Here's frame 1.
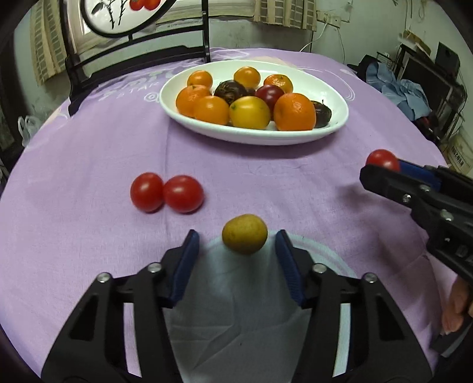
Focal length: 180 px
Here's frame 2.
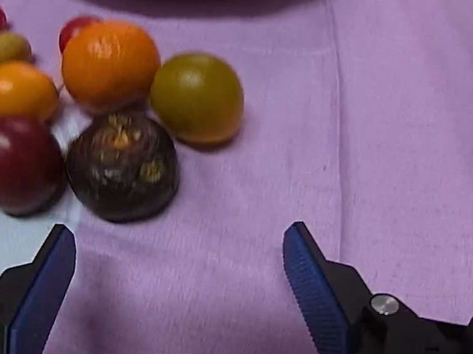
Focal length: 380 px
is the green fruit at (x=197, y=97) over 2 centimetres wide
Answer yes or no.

Yes.

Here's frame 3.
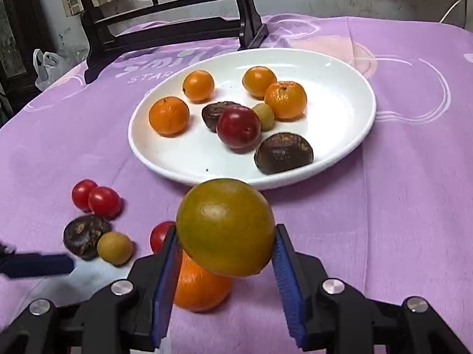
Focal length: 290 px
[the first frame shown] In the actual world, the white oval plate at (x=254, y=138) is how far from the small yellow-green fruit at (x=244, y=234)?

8.0 centimetres.

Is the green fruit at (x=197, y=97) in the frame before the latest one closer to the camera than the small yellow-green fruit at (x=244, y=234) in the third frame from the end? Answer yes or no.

No.

